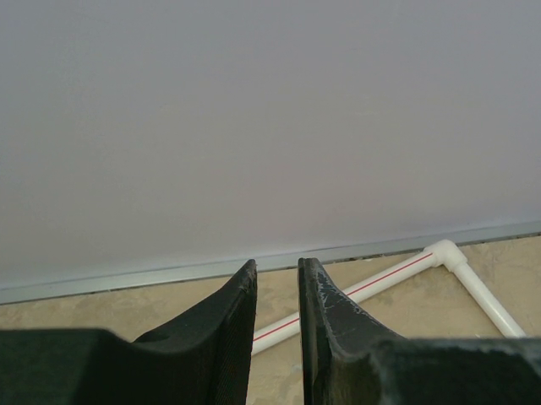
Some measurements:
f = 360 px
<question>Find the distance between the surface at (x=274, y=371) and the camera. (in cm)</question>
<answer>46.0 cm.</answer>
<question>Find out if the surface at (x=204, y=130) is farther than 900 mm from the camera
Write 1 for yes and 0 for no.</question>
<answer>0</answer>
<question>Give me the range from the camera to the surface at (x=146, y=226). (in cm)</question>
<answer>47.3 cm.</answer>
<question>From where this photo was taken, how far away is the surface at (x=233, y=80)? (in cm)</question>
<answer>32.5 cm.</answer>
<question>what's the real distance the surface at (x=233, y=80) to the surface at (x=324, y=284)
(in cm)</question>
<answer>25.6 cm.</answer>
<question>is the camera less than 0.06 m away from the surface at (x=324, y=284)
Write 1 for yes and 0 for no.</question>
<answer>0</answer>
